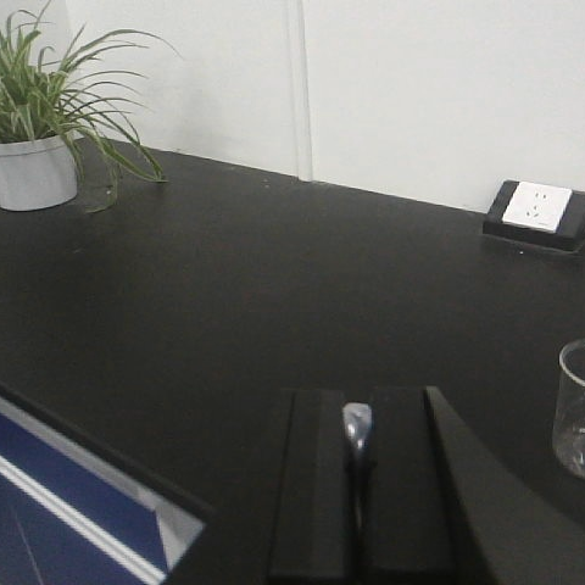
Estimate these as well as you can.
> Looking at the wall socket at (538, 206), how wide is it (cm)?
8.3
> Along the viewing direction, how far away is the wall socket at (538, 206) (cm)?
95.3
